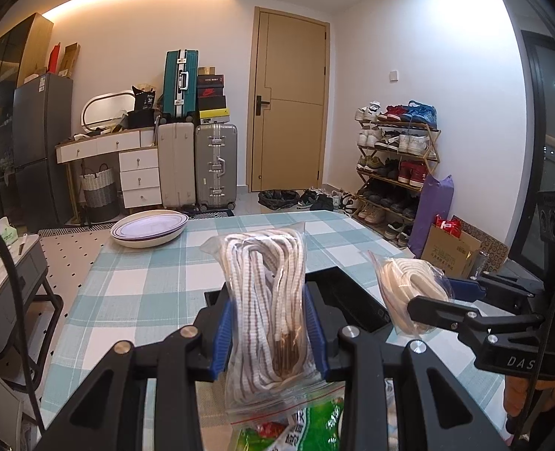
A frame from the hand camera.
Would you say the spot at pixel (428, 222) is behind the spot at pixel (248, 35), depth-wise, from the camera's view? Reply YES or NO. NO.
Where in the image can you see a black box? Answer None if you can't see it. (351, 294)
